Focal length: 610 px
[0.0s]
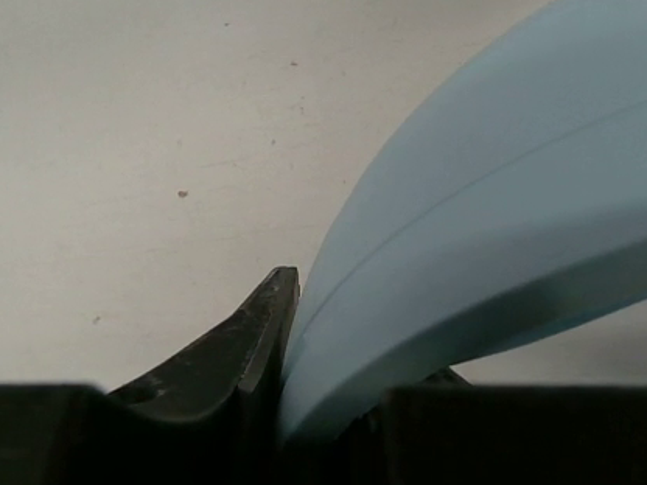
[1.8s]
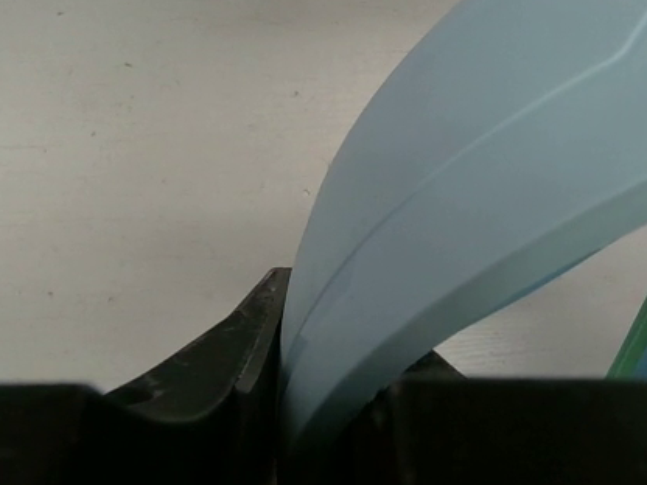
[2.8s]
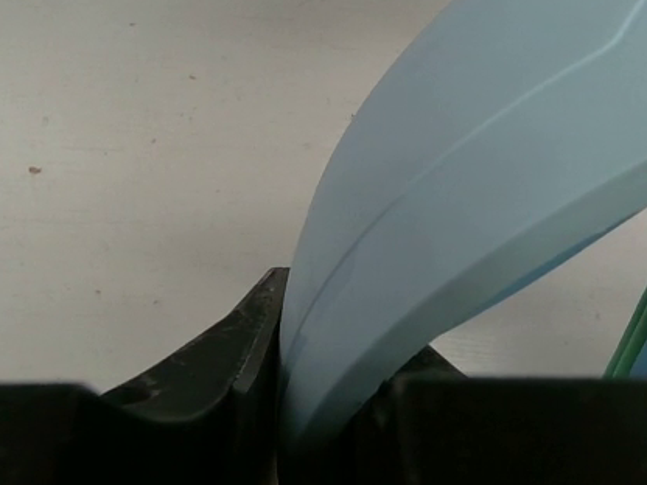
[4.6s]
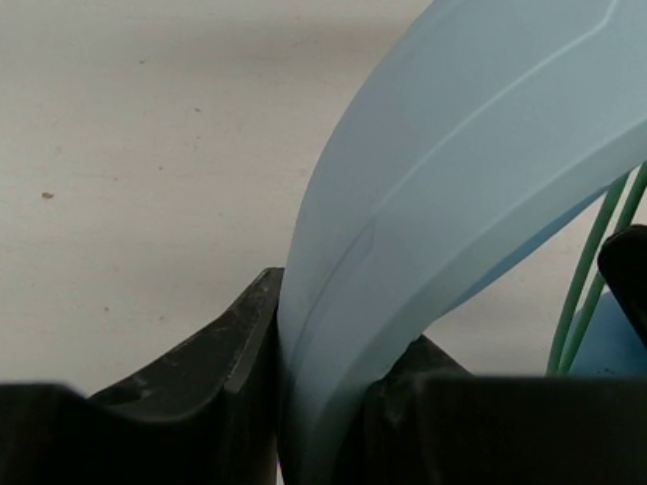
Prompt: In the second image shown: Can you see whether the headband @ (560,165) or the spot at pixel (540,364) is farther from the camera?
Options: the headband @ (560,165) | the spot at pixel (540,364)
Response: the spot at pixel (540,364)

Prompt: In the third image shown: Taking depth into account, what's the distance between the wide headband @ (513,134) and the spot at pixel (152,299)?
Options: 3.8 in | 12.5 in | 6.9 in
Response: 12.5 in

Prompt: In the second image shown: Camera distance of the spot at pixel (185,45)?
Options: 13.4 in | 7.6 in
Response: 13.4 in

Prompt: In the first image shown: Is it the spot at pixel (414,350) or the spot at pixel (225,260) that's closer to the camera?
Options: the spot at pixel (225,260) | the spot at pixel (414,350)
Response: the spot at pixel (414,350)

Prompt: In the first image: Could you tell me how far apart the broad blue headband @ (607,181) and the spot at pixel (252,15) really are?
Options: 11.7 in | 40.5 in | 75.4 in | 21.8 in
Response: 11.7 in

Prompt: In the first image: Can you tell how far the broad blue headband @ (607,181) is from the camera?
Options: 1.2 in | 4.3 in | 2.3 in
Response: 2.3 in

